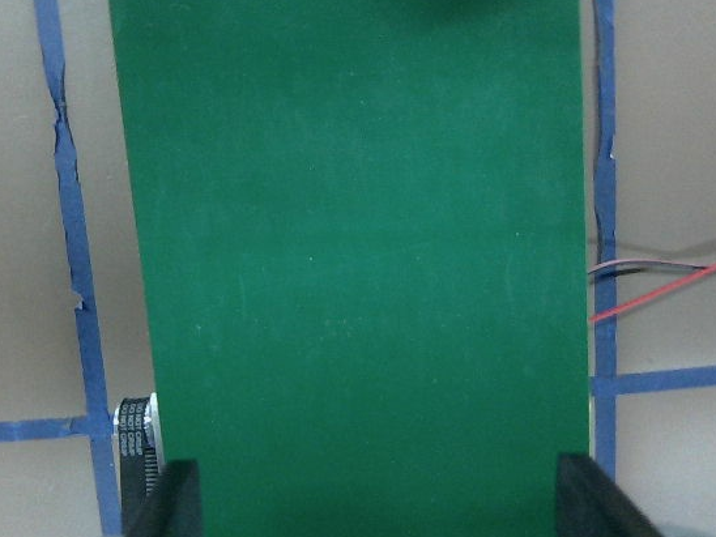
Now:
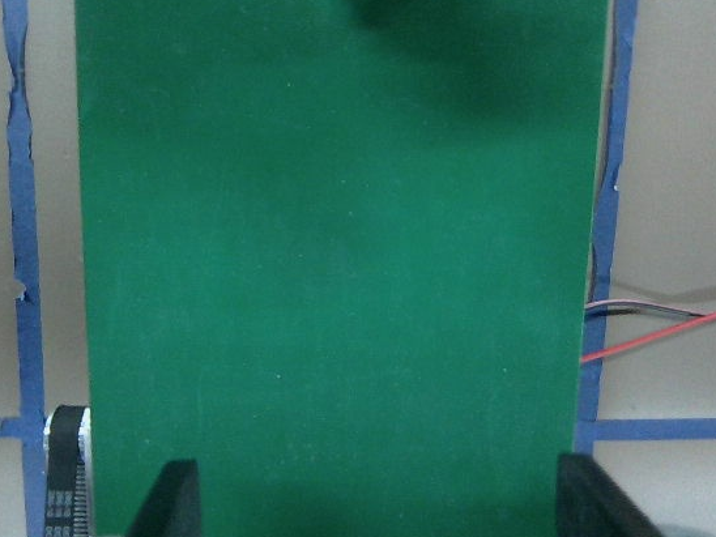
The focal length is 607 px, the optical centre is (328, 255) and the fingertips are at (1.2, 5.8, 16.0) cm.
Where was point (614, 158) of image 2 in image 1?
[608, 128]
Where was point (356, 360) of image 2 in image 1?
[379, 340]
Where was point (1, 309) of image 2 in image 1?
[62, 319]
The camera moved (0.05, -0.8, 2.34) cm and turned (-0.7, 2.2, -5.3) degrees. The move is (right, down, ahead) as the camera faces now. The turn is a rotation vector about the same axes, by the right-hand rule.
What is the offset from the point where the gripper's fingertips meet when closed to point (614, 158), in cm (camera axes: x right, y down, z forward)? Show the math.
Same point in image 1: (608, 128)
Lens distortion: small
Corrected for the turn = (608, 128) rotated by (0.7, -2.2, 5.3) degrees = (591, 147)
Disparity in x = 591 - 614 = -23 px
Pixels from centre = 591 - 328 = 263 px
Depth = (focal length * move right - pixels from centre * move ahead) / disparity = (607 * 0.05 - 263 * 2.34) / (-23) = (30.35 - 615.42) / (-23) = -585.07 / (-23) = 25.4 cm
Right of the camera = (x - centre x) * depth / focal length = (614 - 328) * 25.4 / 607 = 12.0 cm
Down from the camera = (y - centre y) * depth / focal length = (158 - 255) * 25.4 / 607 = -4.1 cm
From the fingertips = (right, down, depth) - fingertips = (12.0, -4.1, 25.4) - (1.2, 5.8, 16.0) = (10.8, -9.9, 9.4) cm
Is that point where the fingertips would close? no
